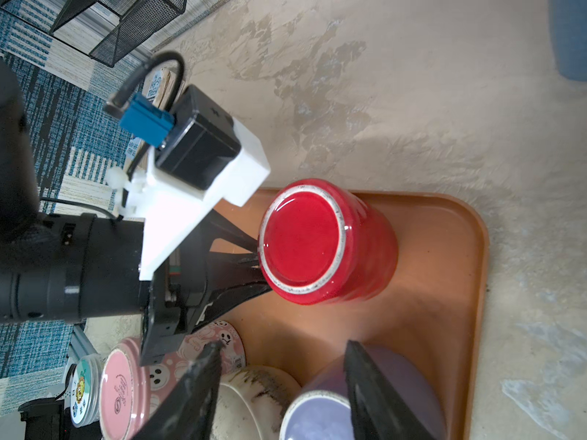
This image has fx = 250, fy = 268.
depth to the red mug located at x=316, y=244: 0.16 m
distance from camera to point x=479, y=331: 0.17 m
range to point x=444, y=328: 0.19 m
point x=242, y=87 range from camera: 0.38 m
